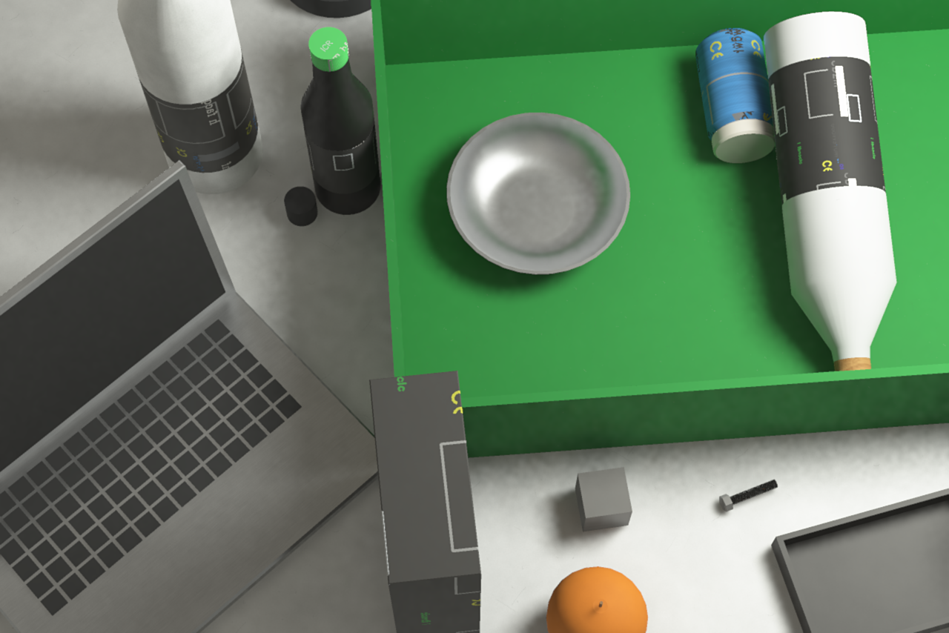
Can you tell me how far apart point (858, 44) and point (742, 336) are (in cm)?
26.9

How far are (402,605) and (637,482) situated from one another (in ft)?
0.938

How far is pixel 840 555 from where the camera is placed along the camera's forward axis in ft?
4.433

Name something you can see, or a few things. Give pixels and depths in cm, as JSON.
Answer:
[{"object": "bottle", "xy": [339, 128], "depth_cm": 135.0}, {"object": "cube", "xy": [603, 499], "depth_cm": 133.4}]

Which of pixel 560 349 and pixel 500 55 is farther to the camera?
pixel 500 55

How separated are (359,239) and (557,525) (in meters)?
0.316

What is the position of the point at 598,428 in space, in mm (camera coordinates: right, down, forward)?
(101, 91, 1346)

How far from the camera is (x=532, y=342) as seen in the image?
4.685 feet

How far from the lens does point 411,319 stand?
143.7 centimetres

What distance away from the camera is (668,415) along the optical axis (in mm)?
1331

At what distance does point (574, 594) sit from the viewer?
4.169ft

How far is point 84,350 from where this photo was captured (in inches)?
52.43

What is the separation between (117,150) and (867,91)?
2.203 feet

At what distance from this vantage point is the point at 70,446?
137.7 centimetres

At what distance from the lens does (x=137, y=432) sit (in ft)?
4.536

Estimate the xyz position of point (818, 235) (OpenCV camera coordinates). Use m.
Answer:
(0.287, -0.068, 1.375)

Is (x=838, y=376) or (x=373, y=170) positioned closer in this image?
(x=838, y=376)

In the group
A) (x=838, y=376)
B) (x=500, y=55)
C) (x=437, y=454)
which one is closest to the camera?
(x=437, y=454)
